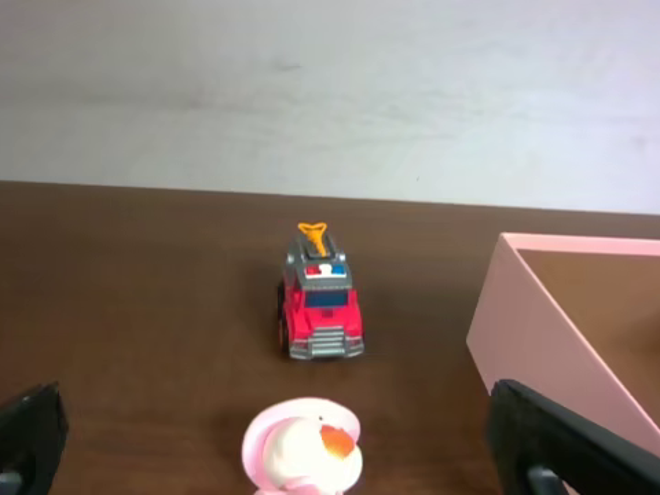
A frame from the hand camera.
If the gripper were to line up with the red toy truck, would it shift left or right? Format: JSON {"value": "right"}
